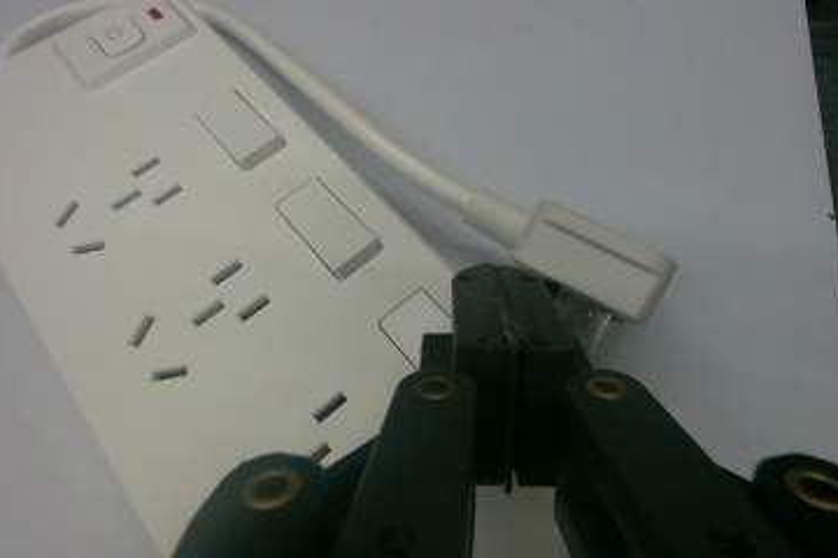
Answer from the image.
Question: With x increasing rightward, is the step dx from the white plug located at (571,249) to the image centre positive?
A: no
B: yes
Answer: A

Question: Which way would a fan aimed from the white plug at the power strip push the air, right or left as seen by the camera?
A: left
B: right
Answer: A

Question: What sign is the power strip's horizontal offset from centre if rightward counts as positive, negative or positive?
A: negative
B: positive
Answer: A

